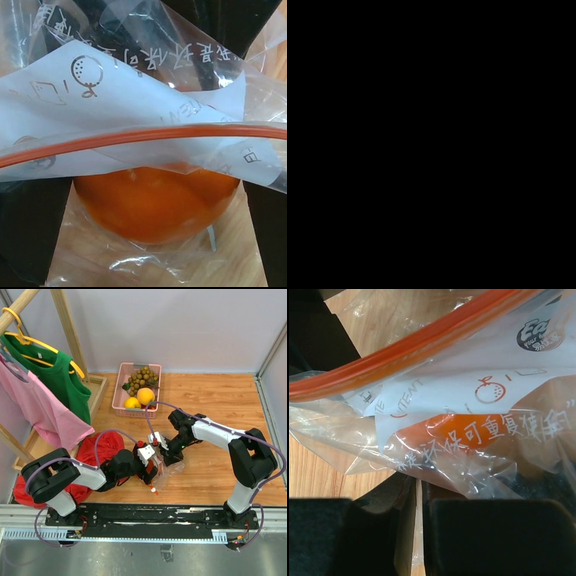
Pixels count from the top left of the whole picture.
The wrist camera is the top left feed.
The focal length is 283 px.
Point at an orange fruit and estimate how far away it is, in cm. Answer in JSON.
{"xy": [156, 207], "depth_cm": 10.5}
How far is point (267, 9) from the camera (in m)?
0.081
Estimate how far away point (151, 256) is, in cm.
15.9
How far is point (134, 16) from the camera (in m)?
0.096
